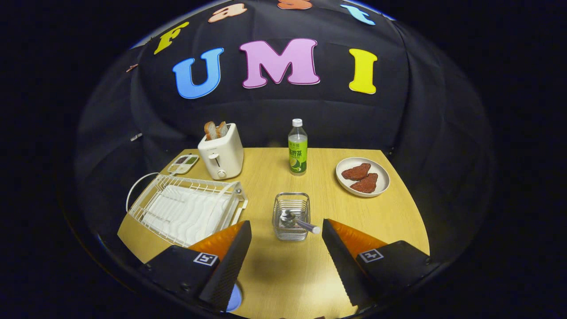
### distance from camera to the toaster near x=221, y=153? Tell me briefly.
The camera is separated from the toaster near x=221, y=153 by 43.3cm.

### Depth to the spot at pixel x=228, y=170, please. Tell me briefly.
The camera is separated from the spot at pixel x=228, y=170 by 48.0cm.

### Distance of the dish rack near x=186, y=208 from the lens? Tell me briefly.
The camera is separated from the dish rack near x=186, y=208 by 36.8cm.

